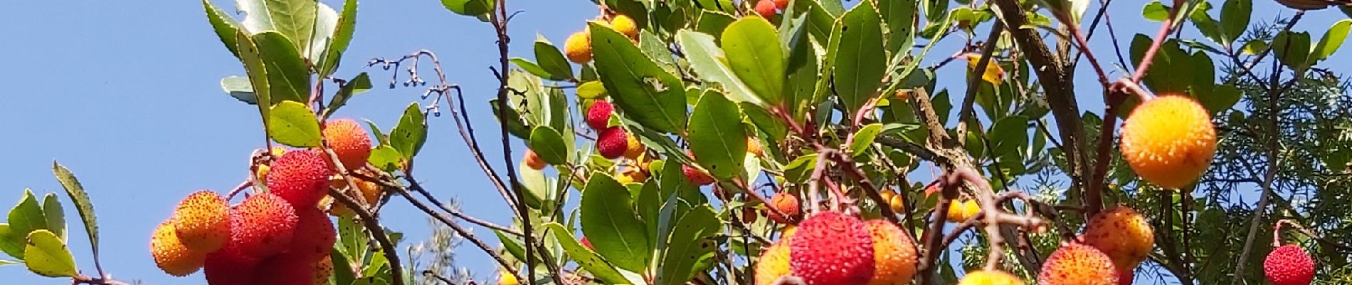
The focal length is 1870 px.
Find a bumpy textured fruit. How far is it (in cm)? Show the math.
Pixel: (1168, 141)
Edges: (1122, 140), (1215, 142)
Size in pixels = √((1215 - 1122)² + (142 - 140)²) = 93 px
True size ≈ 2.2 cm
Depth = focal length × true size / size in pixels = 1870 × 2.2 / 93 = 44.2 cm
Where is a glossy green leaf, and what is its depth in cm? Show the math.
Pixel: (637, 81)
Edges: (590, 23), (682, 131)
Size in pixels = √((682 - 590)² + (131 - 23)²) = 142 px
True size ≈ 4.1 cm
Depth = focal length × true size / size in pixels = 1870 × 4.1 / 142 = 54.0 cm
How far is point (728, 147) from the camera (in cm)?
53.1
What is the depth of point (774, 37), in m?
0.496
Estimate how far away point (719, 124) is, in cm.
52.4
